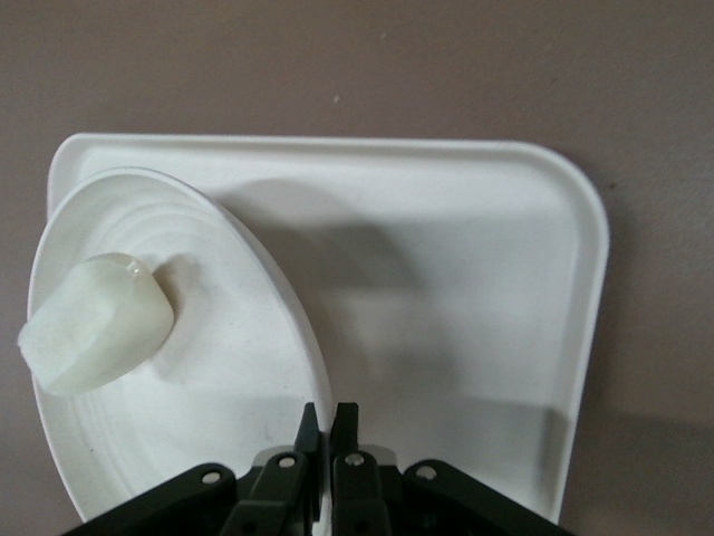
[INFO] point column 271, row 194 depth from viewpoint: 20.0 centimeters
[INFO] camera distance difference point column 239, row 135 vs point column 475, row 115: 4.3 centimeters
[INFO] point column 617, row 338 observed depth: 14.5 centimeters
